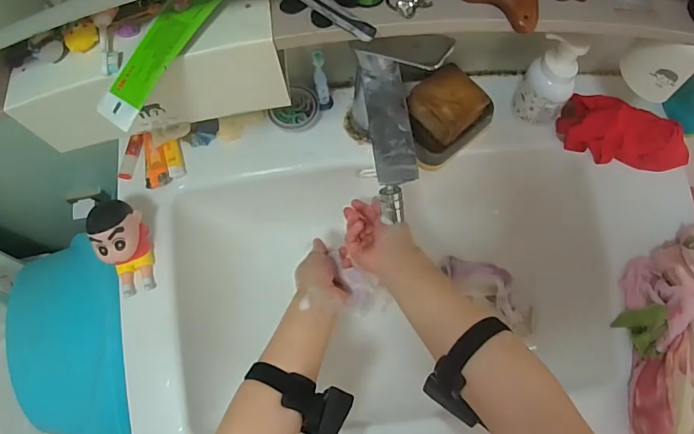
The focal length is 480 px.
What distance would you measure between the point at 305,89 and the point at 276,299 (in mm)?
265

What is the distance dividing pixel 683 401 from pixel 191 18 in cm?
61.1

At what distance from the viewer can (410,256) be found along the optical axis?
1.618 feet

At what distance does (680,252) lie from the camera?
0.510 metres

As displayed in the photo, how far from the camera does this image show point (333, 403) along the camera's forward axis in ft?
1.463

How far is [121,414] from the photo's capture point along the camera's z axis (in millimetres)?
522

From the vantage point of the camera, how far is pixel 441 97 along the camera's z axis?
533 millimetres

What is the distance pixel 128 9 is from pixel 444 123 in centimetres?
34.9

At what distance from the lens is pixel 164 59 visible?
31.0 centimetres

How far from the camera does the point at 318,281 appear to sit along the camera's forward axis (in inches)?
20.50

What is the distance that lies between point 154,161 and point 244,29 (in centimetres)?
30.8

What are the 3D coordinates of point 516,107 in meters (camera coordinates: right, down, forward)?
(0.221, -0.147, 0.596)

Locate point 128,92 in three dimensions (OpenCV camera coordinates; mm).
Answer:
(-154, -92, 314)

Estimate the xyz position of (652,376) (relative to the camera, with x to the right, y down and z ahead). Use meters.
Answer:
(0.367, 0.177, 0.468)

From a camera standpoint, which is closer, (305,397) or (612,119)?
(305,397)

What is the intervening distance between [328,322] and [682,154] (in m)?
0.549

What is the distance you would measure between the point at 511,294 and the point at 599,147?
239 mm

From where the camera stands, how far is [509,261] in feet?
2.121

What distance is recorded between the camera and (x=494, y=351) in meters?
0.395
